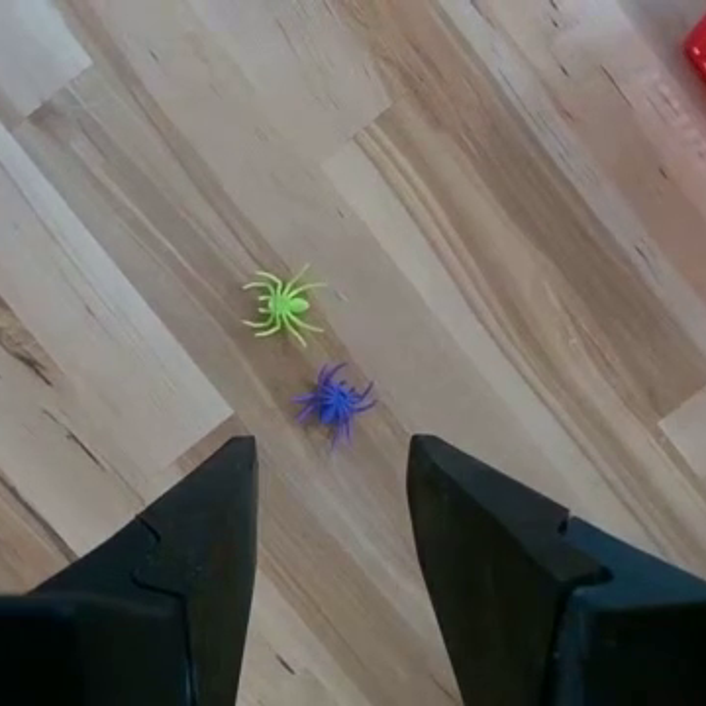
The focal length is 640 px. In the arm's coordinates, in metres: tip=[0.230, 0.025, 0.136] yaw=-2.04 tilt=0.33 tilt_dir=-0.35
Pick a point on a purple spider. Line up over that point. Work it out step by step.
Purple spider: at (332, 401)
Where the gripper would land: (322, 387)
Offset right in the image ≈ 0.004 m
Offset up in the image ≈ -0.006 m
Image right, in the arm's axes = (cos(yaw), sin(yaw)) = (cos(-2.04), sin(-2.04)) = (-0.452, -0.892)
Image up, in the arm's axes = (-sin(yaw), cos(yaw)) = (0.892, -0.452)
Move = offset right × image right + offset up × image up = 0.004 × (-0.452, -0.892) + (-0.006) × (0.892, -0.452) = (-0.007, -0.001) m
Goal = tip + move = (0.230, 0.025) + (-0.007, -0.001) = (0.223, 0.024) m
Length of the move = √((-0.007)² + (-0.001)²) = 0.007 m
Lined up before moving (within 0.02 m)? 0.007 < 0.02, so yes
